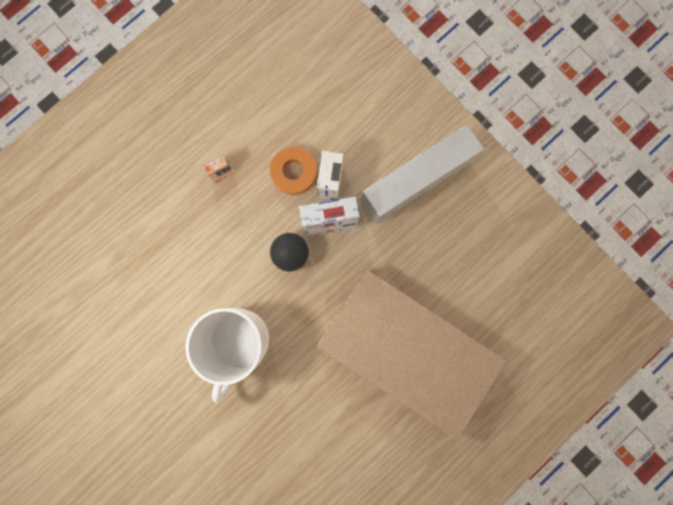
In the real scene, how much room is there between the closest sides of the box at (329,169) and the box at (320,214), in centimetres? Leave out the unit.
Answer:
1.9
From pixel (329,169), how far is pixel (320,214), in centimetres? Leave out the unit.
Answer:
7.7
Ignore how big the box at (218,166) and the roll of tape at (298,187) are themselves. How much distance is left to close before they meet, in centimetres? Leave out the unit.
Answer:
5.6
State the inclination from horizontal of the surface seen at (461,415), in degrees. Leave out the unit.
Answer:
0
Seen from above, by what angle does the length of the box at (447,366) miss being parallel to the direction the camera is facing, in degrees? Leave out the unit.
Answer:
58
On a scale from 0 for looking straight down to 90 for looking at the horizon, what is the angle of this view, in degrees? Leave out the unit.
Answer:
5
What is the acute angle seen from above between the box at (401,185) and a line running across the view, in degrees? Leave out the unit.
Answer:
33
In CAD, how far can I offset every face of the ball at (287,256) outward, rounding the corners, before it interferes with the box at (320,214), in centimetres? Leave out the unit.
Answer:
0.7
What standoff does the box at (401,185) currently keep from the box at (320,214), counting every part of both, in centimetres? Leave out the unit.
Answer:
1.7
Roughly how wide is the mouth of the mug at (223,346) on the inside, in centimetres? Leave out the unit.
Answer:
8.9
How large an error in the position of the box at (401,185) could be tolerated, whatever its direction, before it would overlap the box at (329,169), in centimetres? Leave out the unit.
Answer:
3.4
